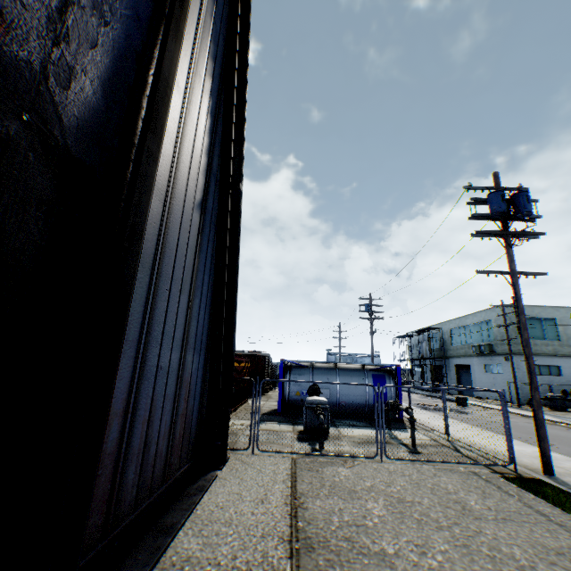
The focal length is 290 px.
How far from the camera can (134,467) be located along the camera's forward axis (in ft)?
10.6

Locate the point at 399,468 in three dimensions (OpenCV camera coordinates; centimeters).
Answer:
(254, 410, 638)

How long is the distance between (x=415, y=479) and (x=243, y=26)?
10923 mm

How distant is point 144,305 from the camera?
3.32 metres

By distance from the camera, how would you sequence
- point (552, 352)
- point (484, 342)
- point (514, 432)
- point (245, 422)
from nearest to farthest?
1. point (245, 422)
2. point (514, 432)
3. point (552, 352)
4. point (484, 342)

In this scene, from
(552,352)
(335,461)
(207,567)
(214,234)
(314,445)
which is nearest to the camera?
(207,567)

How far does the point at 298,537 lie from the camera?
3.62 m

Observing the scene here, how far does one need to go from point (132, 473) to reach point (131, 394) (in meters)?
0.91

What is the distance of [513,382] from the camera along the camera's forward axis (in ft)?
86.5

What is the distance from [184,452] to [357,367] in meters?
13.6

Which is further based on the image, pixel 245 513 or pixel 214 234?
pixel 214 234

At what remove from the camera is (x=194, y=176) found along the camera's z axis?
4.74m

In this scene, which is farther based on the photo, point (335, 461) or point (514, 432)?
point (514, 432)

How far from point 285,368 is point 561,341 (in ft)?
101

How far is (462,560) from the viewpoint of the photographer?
332cm

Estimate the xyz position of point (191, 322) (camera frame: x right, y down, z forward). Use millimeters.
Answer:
(-1593, 627, 4832)

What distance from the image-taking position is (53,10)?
1938 millimetres

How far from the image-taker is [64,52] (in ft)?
6.71

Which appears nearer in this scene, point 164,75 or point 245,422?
point 164,75

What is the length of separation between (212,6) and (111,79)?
4.34m

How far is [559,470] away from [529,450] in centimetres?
257

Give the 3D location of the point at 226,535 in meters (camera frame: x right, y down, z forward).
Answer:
(-0.74, 3.14, 3.58)

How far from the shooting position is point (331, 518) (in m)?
4.11
